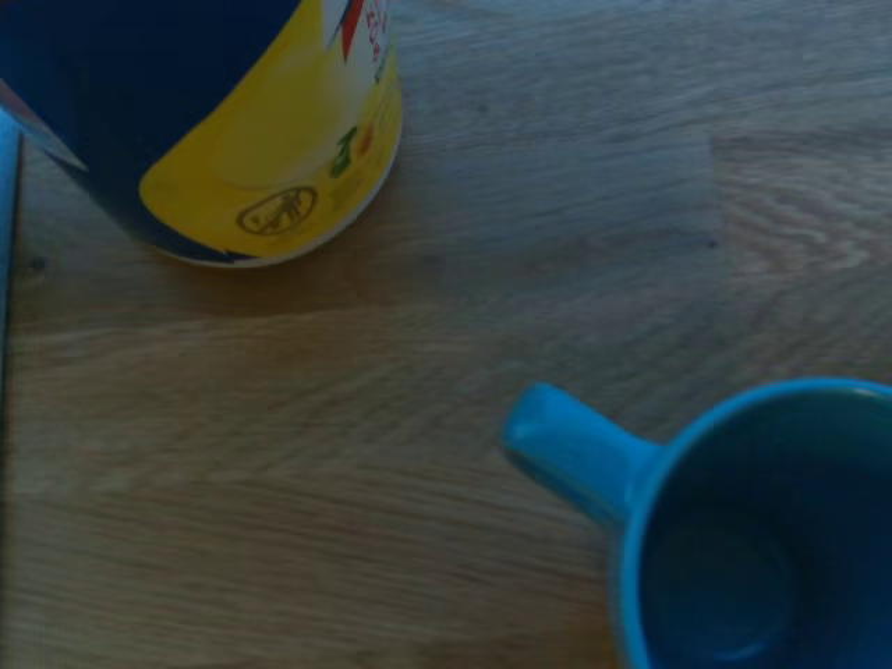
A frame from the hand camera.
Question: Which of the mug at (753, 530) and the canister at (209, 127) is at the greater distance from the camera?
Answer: the mug

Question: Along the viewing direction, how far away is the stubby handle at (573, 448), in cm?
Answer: 17 centimeters

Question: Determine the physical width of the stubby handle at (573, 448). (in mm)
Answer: 19 millimeters

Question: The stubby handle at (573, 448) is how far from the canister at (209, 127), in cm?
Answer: 11 centimeters

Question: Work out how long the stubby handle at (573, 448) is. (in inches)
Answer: 1 inch

